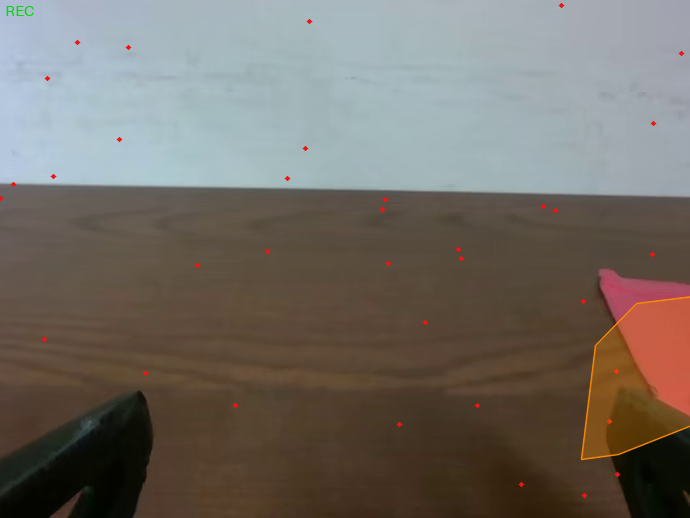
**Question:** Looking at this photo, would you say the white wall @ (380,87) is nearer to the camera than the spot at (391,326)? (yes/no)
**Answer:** No

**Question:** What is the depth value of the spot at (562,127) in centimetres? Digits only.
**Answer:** 54.1

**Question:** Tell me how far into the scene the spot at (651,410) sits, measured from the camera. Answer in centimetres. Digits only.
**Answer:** 7.9

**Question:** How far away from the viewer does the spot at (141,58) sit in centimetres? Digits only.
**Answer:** 53.8

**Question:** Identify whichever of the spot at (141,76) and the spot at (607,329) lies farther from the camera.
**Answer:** spot at (141,76)

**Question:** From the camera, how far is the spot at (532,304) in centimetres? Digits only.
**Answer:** 40.1

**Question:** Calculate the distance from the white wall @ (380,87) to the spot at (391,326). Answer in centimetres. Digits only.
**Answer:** 29.5

